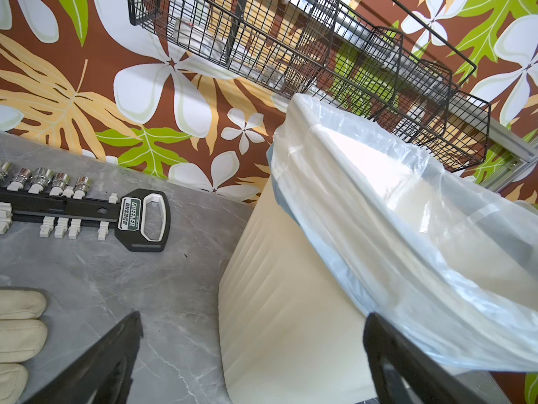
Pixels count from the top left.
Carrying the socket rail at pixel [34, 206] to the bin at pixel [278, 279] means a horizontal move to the right in the frame.
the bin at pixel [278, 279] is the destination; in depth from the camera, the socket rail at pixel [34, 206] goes closer
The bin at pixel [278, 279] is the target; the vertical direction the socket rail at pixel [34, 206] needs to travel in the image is down.
